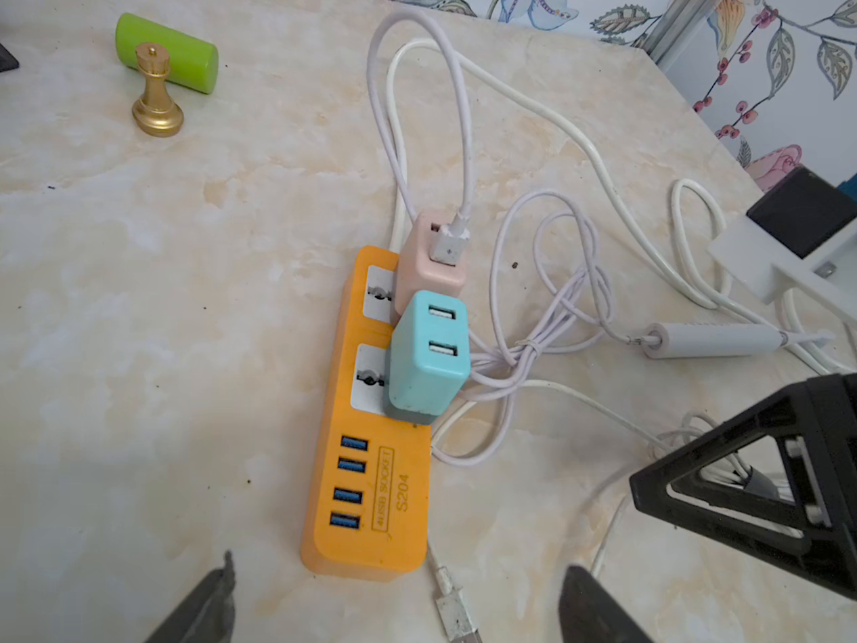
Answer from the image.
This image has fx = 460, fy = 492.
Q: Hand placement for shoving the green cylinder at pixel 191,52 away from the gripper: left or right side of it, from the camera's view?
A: Right
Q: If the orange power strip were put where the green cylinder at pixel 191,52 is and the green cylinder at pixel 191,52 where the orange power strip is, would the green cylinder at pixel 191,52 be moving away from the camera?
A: No
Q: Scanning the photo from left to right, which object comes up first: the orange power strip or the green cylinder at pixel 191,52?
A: The green cylinder
